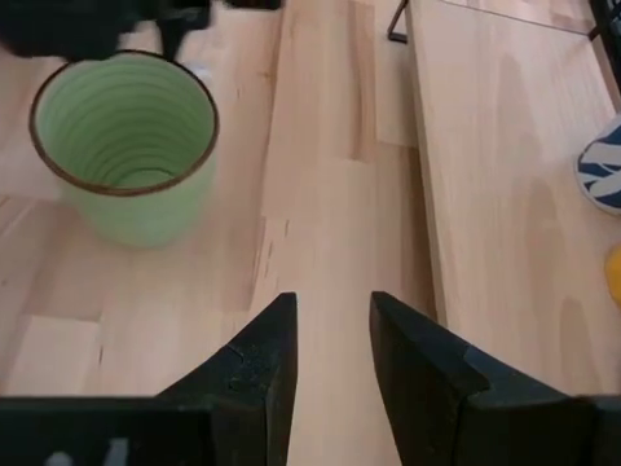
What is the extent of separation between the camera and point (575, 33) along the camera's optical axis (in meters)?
0.43

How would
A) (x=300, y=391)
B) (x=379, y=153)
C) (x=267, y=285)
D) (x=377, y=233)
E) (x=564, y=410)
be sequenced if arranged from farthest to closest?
(x=379, y=153)
(x=377, y=233)
(x=267, y=285)
(x=300, y=391)
(x=564, y=410)

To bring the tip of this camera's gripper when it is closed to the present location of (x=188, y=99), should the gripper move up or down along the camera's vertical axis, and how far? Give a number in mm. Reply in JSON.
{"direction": "up", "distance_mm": 96}

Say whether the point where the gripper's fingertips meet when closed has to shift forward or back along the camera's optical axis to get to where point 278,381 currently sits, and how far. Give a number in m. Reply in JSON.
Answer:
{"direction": "back", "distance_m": 0.040}

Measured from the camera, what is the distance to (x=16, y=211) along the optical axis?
0.27 metres

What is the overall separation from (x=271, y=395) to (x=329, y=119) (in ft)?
1.08

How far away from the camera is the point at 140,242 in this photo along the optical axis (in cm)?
27.1

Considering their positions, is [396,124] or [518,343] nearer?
[518,343]

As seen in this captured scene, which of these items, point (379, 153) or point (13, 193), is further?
point (379, 153)

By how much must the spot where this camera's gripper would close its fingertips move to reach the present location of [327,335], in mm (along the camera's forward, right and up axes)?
(179, 4, -51)

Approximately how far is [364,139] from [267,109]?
8.7 centimetres

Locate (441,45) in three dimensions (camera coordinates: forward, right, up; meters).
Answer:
(0.375, 0.116, 0.165)

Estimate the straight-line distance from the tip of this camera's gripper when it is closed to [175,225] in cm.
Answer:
18.4

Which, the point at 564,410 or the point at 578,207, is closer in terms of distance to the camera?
the point at 564,410

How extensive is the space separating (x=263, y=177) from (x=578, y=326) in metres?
0.25

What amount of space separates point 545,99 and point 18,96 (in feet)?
1.42

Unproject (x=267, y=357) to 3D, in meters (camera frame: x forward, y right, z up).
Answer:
(0.070, -0.007, -0.021)

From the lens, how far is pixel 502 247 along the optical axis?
30.0 centimetres

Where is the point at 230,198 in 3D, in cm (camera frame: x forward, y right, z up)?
(31.4, -6.0, 2.5)

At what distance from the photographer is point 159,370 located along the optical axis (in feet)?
0.83

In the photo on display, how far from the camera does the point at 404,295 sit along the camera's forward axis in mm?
315

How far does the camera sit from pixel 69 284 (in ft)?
0.86

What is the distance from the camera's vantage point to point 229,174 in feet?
1.06

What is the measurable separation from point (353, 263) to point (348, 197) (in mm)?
56

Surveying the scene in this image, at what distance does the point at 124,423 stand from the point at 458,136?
0.34 meters

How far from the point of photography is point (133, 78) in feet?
0.77

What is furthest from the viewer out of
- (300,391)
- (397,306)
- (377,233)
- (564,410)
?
(377,233)
